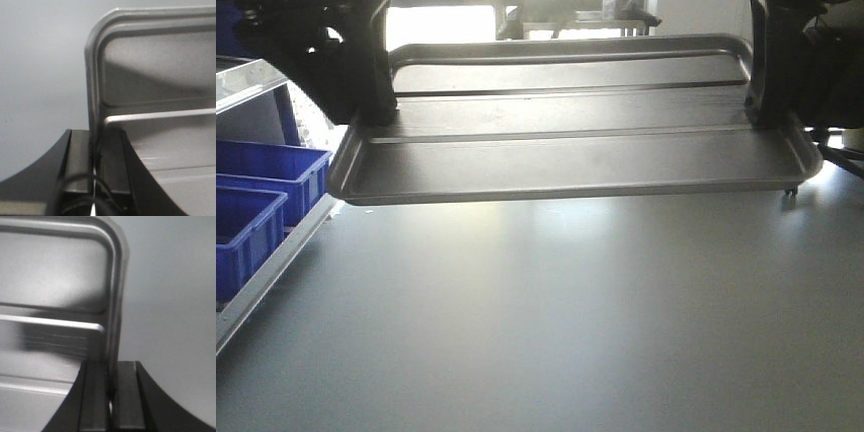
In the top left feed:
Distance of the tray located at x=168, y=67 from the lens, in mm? 125
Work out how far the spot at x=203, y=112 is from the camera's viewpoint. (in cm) 13.8
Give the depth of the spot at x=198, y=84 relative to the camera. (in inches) 5.3
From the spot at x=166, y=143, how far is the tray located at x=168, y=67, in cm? 4.8
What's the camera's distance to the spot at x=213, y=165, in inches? 6.4
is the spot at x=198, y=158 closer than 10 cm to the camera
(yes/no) No
